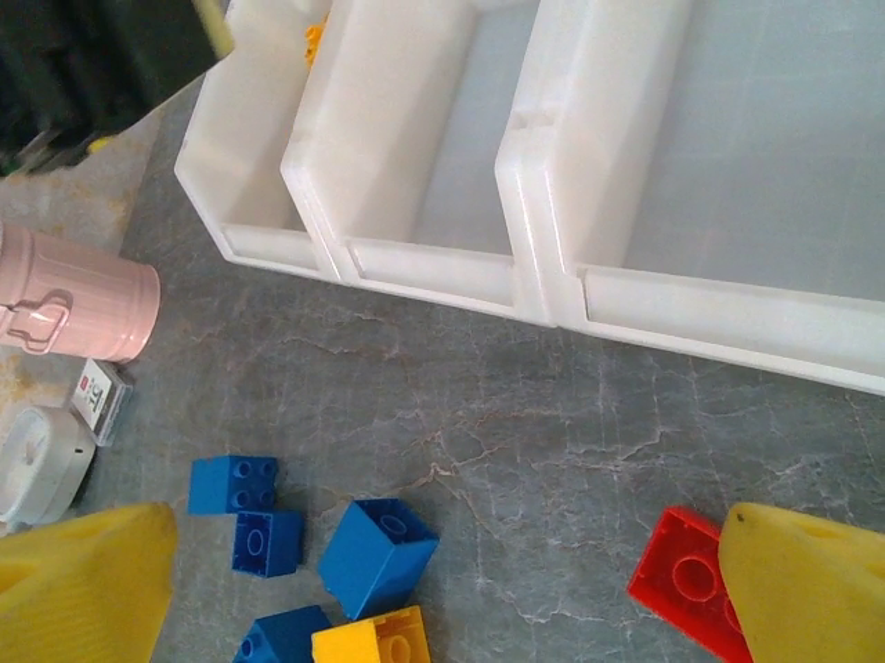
**Question:** How far off are the gripper fingertips from the bins at (x=429, y=263)?
**Answer:** About 15.0 centimeters from the bins at (x=429, y=263).

**Question:** How far off are the gripper fingertips from the red brick at (x=687, y=578)?
**Answer:** About 11.4 centimeters from the red brick at (x=687, y=578).

